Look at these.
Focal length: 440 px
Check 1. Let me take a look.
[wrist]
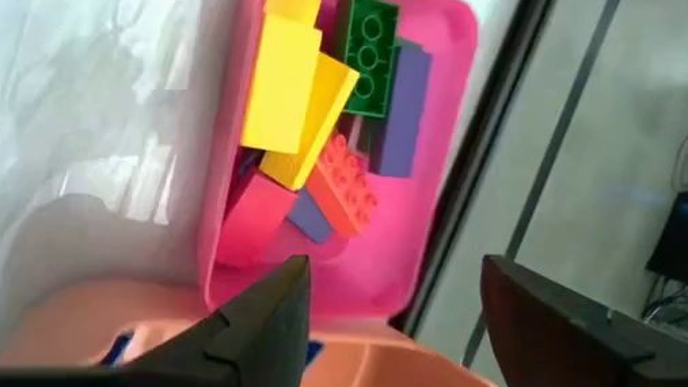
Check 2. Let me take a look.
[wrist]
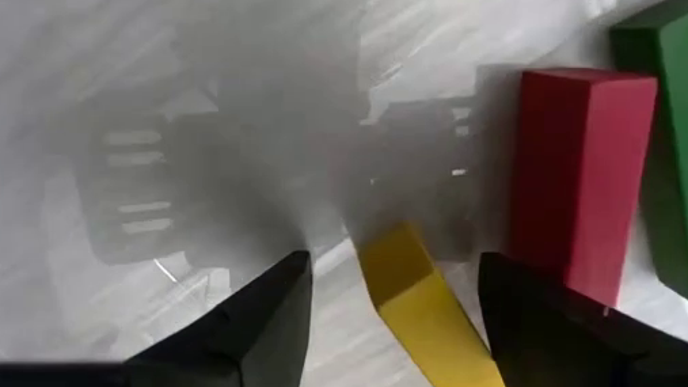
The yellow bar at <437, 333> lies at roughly 9.2 cm from the camera.
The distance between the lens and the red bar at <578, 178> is 8.6 cm.
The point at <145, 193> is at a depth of 9.6 cm.
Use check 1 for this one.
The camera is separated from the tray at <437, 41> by 26.5 cm.
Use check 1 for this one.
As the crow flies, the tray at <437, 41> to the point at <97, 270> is 23.6 cm.
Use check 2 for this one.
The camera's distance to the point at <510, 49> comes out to 9.7 cm.
